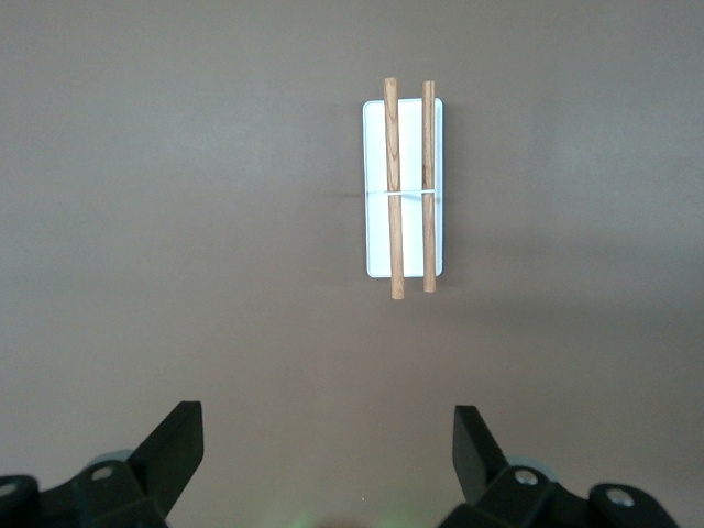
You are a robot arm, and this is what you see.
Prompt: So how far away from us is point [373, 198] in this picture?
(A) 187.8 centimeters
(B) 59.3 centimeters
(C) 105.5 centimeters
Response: (B)

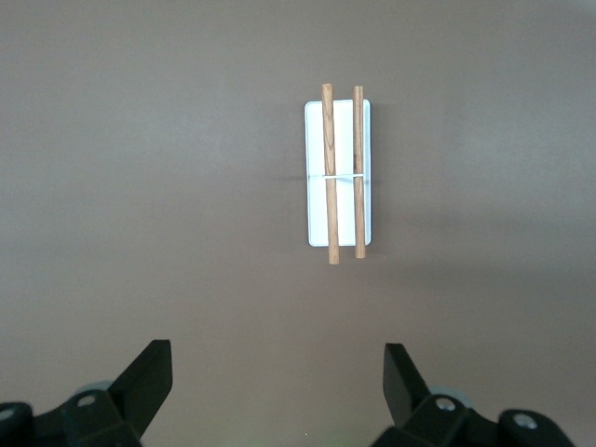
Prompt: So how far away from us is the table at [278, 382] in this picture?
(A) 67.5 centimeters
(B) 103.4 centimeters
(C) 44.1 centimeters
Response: (A)

